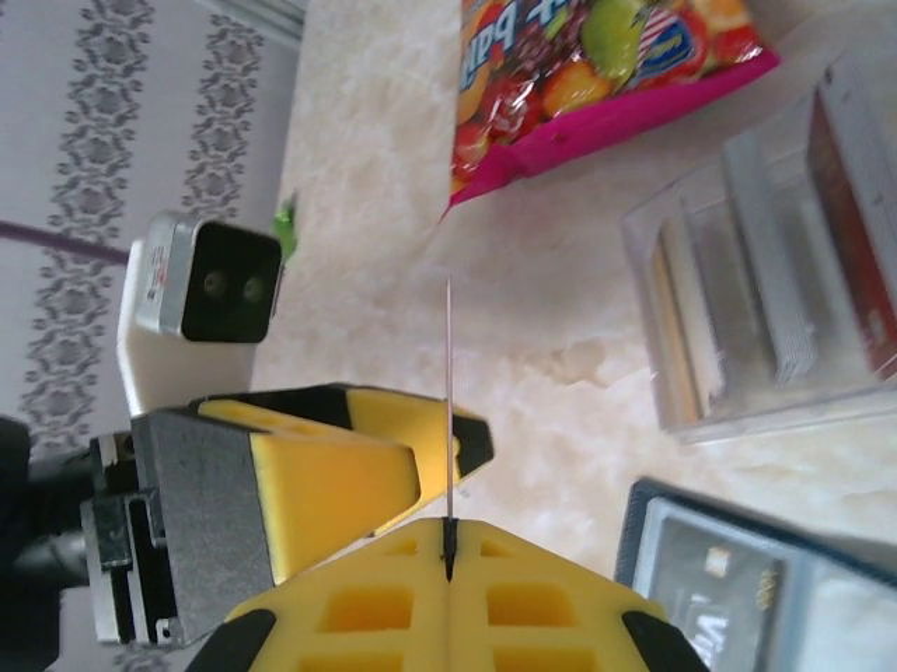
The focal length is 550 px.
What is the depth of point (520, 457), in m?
0.349
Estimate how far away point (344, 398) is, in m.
0.218
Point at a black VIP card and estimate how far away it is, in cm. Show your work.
Location: (715, 584)
Opposite edges: (652, 587), (773, 610)
Size in the image = √((773 − 652)² + (610 − 587)²) = 123 px
Real size ≈ 5.2 cm
Depth = focal length × real size / size in the image = 550 × 5.2 / 123 = 23.3 cm
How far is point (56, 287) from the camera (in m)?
0.627
